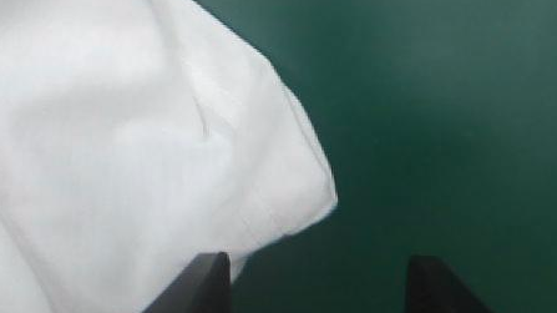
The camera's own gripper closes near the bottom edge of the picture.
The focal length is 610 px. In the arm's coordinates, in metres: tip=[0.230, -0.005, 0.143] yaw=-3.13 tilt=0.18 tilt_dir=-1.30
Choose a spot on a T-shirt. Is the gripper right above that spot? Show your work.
T-shirt: pixel (62, 115)
Going straight down, the gripper lands at: (323, 213)
Gap right in the image ≈ -0.069 m
Gap up in the image ≈ 0.029 m
Image right, in the arm's axes = (cos(yaw), sin(yaw)) = (cos(-3.13), sin(-3.13)) = (-1.000, -0.012)
Image up, in the arm's axes = (-sin(yaw), cos(yaw)) = (0.012, -1.000)
Move = gap right · image right + gap up · image up = -0.069 · (-1.000, -0.012) + 0.029 · (0.012, -1.000) = (0.069, -0.028) m
Target = tip + move = (0.230, -0.005) + (0.069, -0.028) = (0.299, -0.033) m
Length of the move = √(0.069² + (-0.028)²) = 0.074 m
Lined up (within 0.02 m)? 0.074 ≥ 0.02, so no
